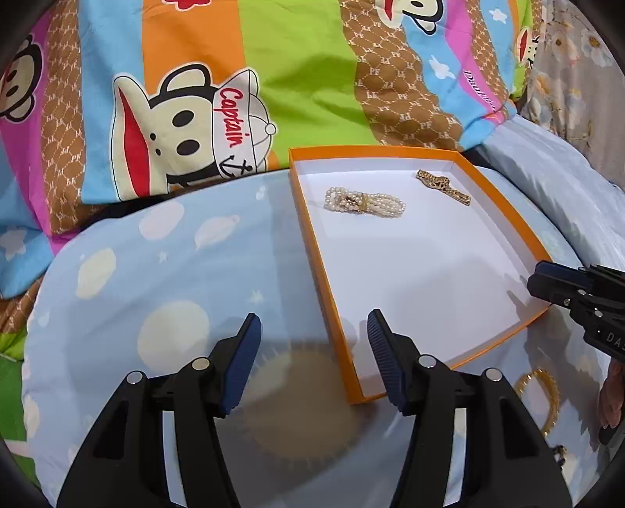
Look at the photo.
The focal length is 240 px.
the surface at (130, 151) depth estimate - 20.5 cm
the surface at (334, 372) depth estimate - 11.6 cm
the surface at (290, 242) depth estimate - 17.0 cm
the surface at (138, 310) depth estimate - 12.8 cm
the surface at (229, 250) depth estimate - 16.3 cm
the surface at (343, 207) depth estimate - 19.6 cm
